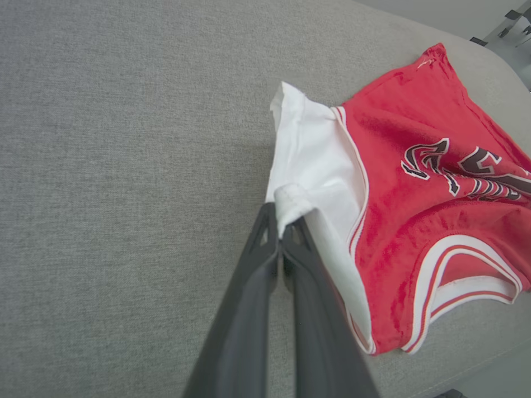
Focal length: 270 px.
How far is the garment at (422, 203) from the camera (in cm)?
27.4
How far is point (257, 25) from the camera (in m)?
0.274
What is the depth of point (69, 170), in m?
0.163
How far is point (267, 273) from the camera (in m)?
0.073
